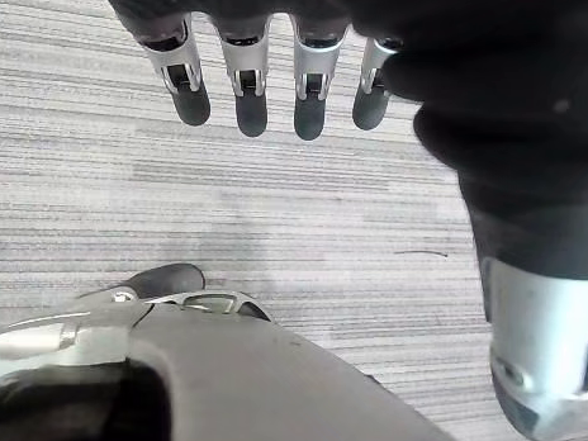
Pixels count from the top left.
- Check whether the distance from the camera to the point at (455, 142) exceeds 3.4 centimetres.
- Yes
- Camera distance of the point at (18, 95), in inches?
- 20.6 inches
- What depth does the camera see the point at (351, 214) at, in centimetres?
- 63.5 centimetres
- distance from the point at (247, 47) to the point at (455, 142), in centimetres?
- 8.7 centimetres
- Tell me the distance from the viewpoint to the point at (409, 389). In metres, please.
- 0.659 metres
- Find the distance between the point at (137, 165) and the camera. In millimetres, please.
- 556 millimetres
